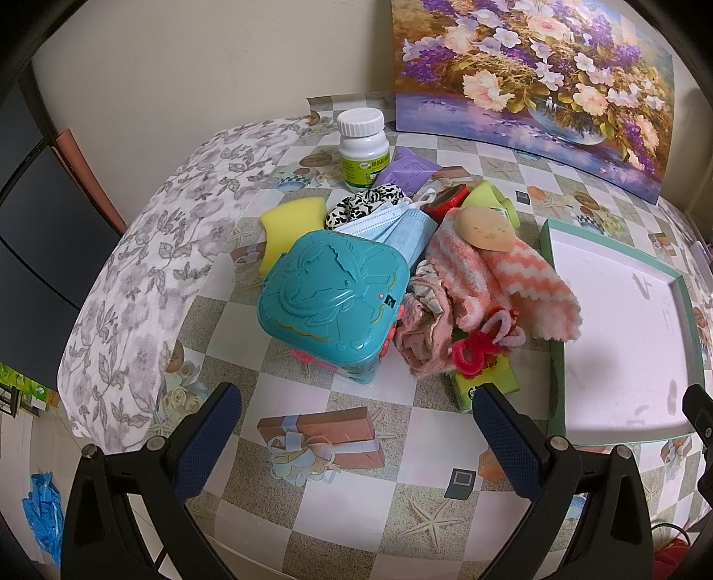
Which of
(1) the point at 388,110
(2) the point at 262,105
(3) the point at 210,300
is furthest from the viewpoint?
(2) the point at 262,105

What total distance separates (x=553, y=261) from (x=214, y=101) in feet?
2.550

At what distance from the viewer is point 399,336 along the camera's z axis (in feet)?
0.701

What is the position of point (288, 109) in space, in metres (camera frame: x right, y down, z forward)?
(-0.151, -0.446, 0.489)

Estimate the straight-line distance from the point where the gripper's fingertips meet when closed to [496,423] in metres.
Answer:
0.071

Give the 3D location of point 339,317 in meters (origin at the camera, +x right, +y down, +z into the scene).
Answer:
(-0.008, 0.006, 0.147)

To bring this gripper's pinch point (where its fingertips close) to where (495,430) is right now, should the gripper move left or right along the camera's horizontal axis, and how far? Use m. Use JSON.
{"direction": "right", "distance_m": 0.050}

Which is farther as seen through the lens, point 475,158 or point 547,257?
point 475,158

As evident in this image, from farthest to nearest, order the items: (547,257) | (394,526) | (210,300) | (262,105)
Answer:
(262,105) > (210,300) > (547,257) > (394,526)

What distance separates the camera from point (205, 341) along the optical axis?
0.249 meters

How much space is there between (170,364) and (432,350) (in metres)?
0.259

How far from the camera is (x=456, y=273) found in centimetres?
19.6

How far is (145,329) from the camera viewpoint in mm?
268

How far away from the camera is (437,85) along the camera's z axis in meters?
0.322

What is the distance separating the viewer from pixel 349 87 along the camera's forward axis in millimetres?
431

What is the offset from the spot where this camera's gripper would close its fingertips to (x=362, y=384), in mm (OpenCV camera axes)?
(6, 27, 79)

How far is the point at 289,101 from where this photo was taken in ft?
1.555

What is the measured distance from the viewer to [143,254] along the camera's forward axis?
341mm

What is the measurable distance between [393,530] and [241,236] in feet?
1.143

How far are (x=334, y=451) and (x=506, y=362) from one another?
0.147m

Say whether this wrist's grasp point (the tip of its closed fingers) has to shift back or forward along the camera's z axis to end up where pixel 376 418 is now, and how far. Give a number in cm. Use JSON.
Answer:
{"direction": "forward", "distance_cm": 6.9}

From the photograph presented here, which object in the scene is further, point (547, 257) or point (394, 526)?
point (547, 257)

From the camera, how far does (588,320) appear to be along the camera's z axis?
204mm

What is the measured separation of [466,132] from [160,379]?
1.843ft

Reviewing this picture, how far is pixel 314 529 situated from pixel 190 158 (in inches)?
28.19

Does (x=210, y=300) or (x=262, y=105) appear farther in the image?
(x=262, y=105)

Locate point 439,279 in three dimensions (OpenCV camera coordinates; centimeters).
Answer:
(6.4, -2.0, 20.0)
